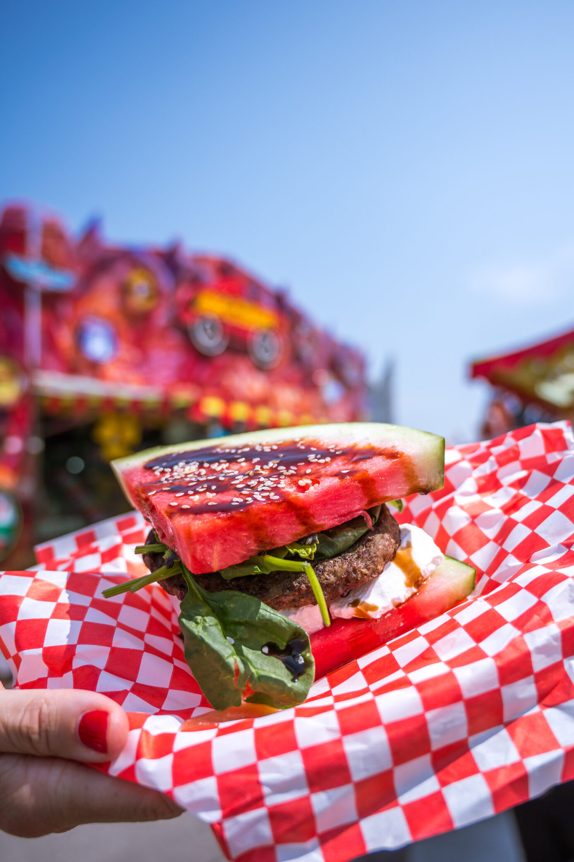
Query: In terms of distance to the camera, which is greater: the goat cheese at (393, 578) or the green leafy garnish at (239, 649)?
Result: the goat cheese
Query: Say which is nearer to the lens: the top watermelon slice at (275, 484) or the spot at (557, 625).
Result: the spot at (557, 625)
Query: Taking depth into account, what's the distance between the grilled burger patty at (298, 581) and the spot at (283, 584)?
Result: 0.6 cm
